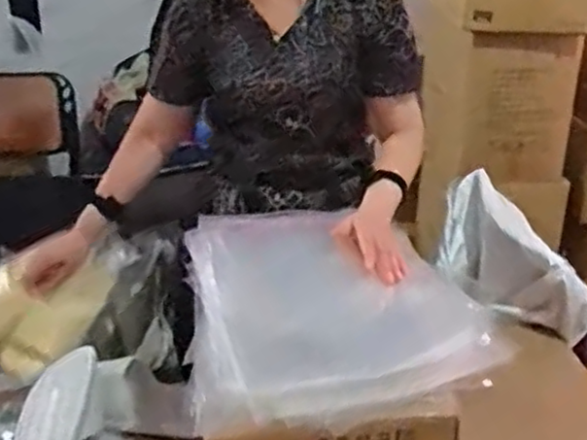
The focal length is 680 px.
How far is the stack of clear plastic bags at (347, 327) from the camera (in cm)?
92.6
